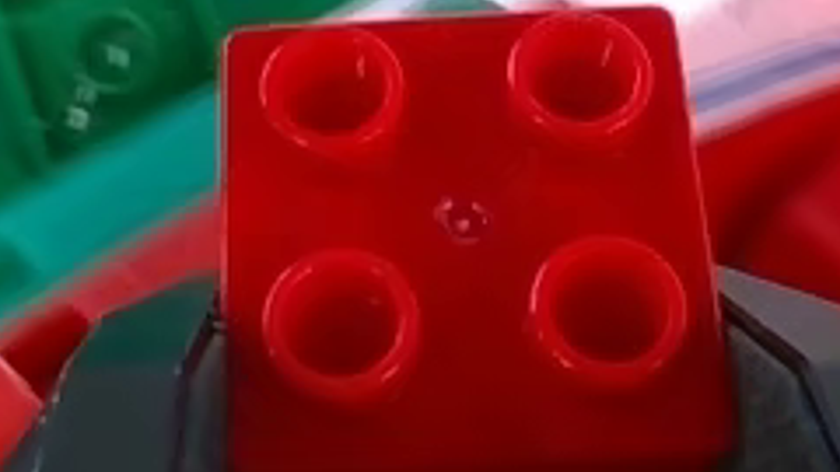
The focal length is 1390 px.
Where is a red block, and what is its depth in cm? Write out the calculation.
Position in the image: (467, 260)
Edge pixels: (225, 281), (707, 251)
Apparent span = √((707 − 225)² + (281 − 251)²) = 483 px
Actual span ≈ 3.1 cm
Depth = focal length × actual span ÷ apparent span = 1390 × 3.1 ÷ 483 = 8.9 cm
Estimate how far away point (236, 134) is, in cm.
9.3
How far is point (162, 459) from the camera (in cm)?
7.1
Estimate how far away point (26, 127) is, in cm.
20.3
